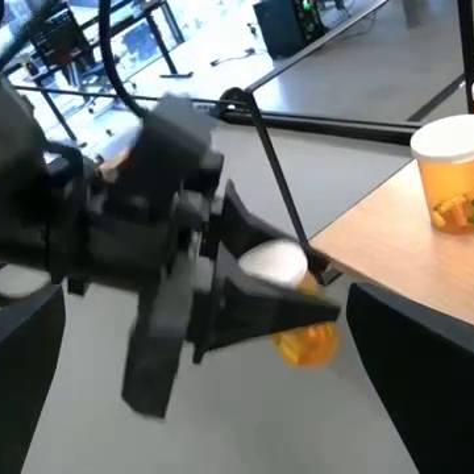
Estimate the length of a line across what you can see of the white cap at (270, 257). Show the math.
True size ≈ 3.6 cm
Opposite edges: (249, 251), (308, 270)
Size in the image = √((308 − 249)² + (270 − 251)²) = 62 px
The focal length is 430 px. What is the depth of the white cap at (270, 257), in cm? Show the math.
Depth = focal length × true size / size in the image = 430 × 3.6 / 62 = 25.0 cm
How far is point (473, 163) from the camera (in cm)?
25.0
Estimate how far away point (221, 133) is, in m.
0.709
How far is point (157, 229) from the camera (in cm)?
19.9
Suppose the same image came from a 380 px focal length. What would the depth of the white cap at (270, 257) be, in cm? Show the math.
Depth = focal length × true size / size in the image = 380 × 3.6 / 62 = 22.1 cm
